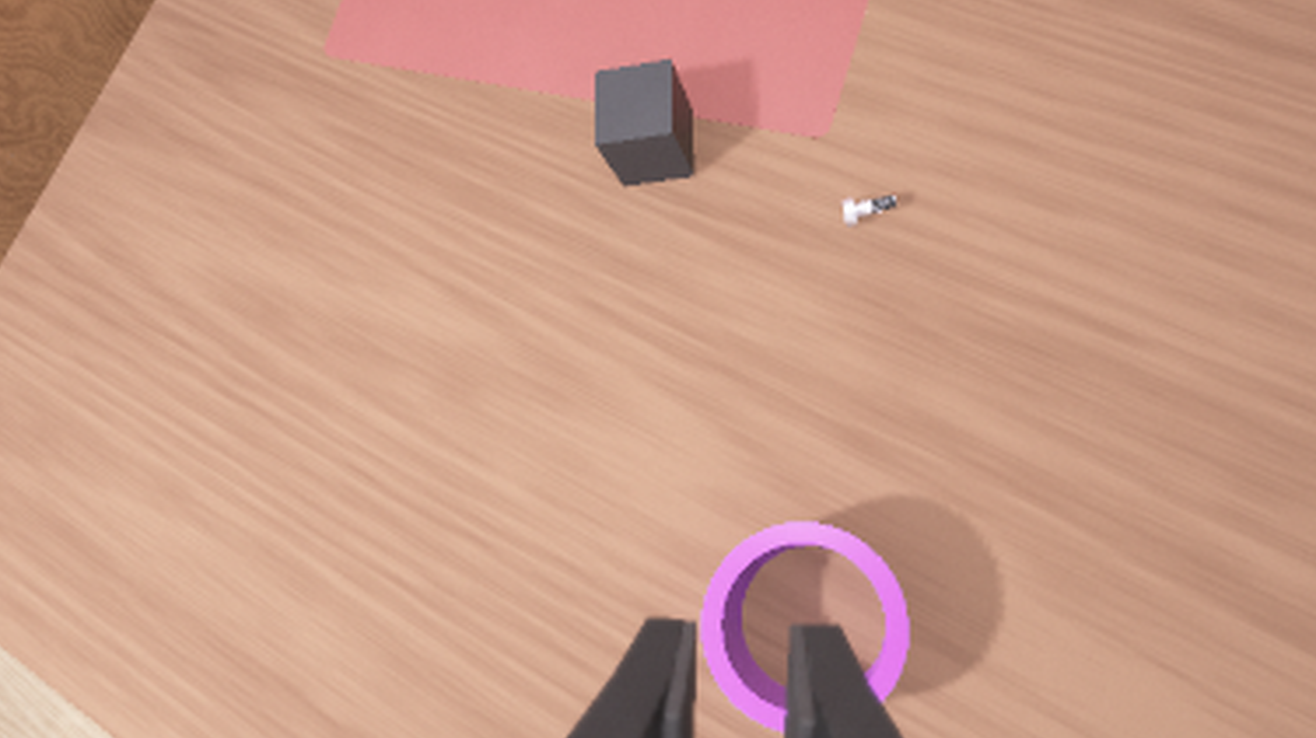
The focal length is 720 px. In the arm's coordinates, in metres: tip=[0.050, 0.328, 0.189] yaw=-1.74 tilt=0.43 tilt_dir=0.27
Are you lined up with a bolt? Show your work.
Bolt: at (866, 208)
Where the gripper would land: (844, 601)
Gap right in the image ~ 0.007 m
Gap up in the image ~ 0.212 m
Image right, in the arm's axes = (cos(yaw), sin(yaw)) = (cos(-1.74), sin(-1.74)) = (-0.168, -0.986)
Image up, in the arm's axes = (-sin(yaw), cos(yaw)) = (0.986, -0.168)
Move = gap right * image right + gap up * image up = 0.007 * (-0.168, -0.986) + 0.212 * (0.986, -0.168) = (0.208, -0.043) m
Goal = tip + move = (0.050, 0.328) + (0.208, -0.043) = (0.258, 0.285) m
Distance to move = sqrt(0.208**2 + (-0.043)**2) = 0.212 m
Lined up (within 0.02 m)? 0.212 >= 0.02, so no
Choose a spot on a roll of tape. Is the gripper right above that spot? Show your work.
Roll of tape: at (726, 624)
Where the gripper would land: (844, 601)
Gap right in the image ~ -0.054 m
Gap up in the image ~ -0.012 m
Image right, in the arm's axes = (cos(yaw), sin(yaw)) = (cos(-1.74), sin(-1.74)) = (-0.168, -0.986)
Image up, in the arm's axes = (-sin(yaw), cos(yaw)) = (0.986, -0.168)
Move = gap right * image right + gap up * image up = -0.054 * (-0.168, -0.986) + (-0.012) * (0.986, -0.168) = (-0.003, 0.055) m
Goal = tip + move = (0.050, 0.328) + (-0.003, 0.055) = (0.047, 0.383) m
Distance to move = sqrt((-0.003)**2 + 0.055**2) = 0.055 m
Lined up (within 0.02 m)? 0.055 >= 0.02, so no
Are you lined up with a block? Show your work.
Block: at (645, 124)
Where the gripper would land: (844, 601)
Gap right in the image ~ -0.110 m
Gap up in the image ~ 0.249 m
Image right, in the arm's axes = (cos(yaw), sin(yaw)) = (cos(-1.74), sin(-1.74)) = (-0.168, -0.986)
Image up, in the arm's axes = (-sin(yaw), cos(yaw)) = (0.986, -0.168)
Move = gap right * image right + gap up * image up = -0.110 * (-0.168, -0.986) + 0.249 * (0.986, -0.168) = (0.264, 0.067) m
Goal = tip + move = (0.050, 0.328) + (0.264, 0.067) = (0.314, 0.395) m
Distance to move = sqrt(0.264**2 + 0.067**2) = 0.272 m
Lined up (within 0.02 m)? 0.272 >= 0.02, so no
